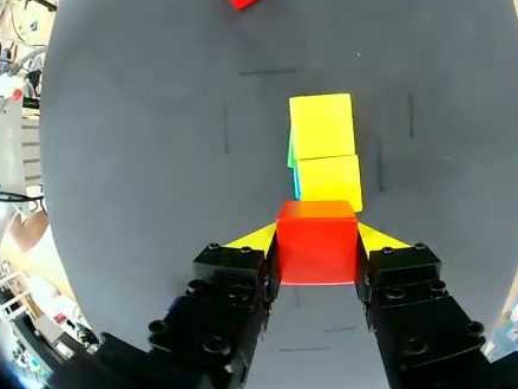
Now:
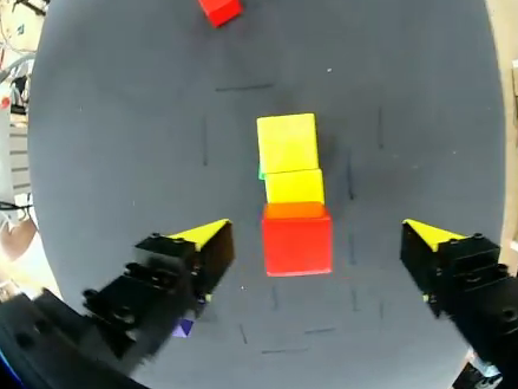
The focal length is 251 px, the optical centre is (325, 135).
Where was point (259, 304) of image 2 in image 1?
[278, 300]
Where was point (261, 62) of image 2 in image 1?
[287, 46]
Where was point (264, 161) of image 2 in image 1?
[296, 145]
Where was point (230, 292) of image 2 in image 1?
hidden
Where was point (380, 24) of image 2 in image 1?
[409, 10]
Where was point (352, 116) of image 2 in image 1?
[382, 103]
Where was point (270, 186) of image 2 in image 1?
[302, 174]
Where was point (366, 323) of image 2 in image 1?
hidden
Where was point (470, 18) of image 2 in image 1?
[496, 7]
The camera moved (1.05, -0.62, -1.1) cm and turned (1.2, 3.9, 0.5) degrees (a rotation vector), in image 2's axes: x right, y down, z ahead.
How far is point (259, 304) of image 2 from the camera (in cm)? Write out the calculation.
Same point in image 1: (278, 300)
Lens distortion: too large to triangulate
Depth ≈ 21.3 cm
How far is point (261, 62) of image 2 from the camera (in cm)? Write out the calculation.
Same point in image 1: (287, 46)
Lens distortion: too large to triangulate
Depth ≈ 21.8 cm
